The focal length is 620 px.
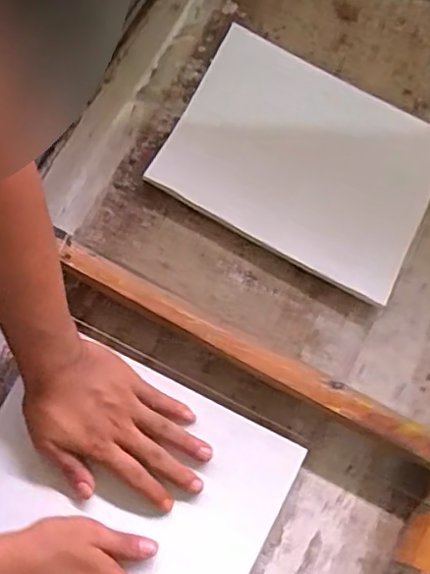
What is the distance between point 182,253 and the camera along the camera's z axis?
24.79 inches

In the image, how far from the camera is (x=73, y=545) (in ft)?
1.652

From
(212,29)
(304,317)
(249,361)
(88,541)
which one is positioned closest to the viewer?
(88,541)

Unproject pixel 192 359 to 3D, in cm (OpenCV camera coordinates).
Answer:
(-2.2, 7.0, 59.8)

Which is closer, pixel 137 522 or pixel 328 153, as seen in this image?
pixel 137 522

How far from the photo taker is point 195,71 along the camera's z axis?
0.681 metres

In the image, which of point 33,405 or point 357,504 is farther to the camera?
point 357,504

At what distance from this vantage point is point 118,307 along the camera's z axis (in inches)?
23.68

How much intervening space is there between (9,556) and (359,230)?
1.427 ft

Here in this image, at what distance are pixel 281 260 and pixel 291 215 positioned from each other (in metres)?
0.046

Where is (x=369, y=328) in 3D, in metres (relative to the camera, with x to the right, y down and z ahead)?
(0.154, 0.042, 0.630)

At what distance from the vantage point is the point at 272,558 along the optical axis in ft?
1.848

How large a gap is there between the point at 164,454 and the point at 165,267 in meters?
0.185

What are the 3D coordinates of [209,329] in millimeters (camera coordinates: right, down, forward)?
(-5, 39, 568)

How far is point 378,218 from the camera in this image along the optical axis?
632 mm

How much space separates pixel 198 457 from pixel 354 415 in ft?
0.479

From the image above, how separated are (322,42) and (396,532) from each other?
515mm

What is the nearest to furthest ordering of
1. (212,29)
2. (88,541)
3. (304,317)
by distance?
1. (88,541)
2. (304,317)
3. (212,29)

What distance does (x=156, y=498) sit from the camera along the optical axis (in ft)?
1.784

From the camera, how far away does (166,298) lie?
22.44 inches

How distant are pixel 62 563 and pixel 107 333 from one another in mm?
206

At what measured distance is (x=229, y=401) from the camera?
58.9cm

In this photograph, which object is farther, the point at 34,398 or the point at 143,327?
the point at 143,327
